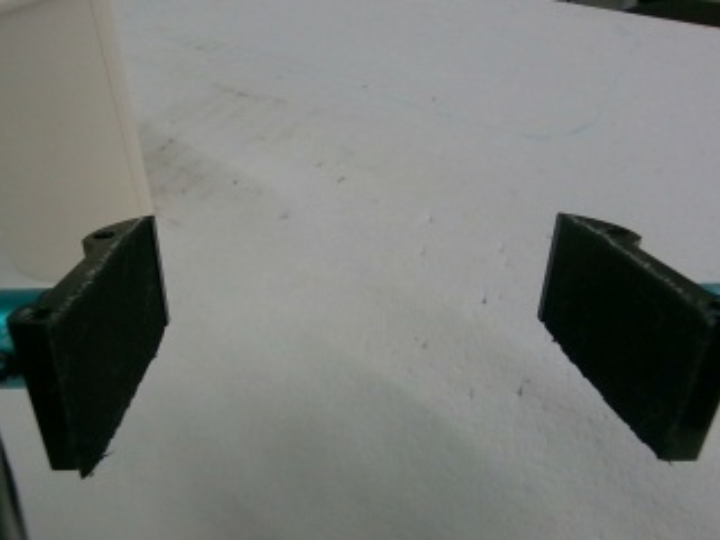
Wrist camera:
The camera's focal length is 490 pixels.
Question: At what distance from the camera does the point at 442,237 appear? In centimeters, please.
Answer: 18.1 centimeters

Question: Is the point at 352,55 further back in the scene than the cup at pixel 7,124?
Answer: yes

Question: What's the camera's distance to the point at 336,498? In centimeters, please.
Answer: 11.5 centimeters

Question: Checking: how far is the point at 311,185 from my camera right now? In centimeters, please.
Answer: 20.1 centimeters

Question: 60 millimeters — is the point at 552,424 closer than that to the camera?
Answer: no

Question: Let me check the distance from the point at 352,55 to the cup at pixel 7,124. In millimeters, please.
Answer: 221 millimeters

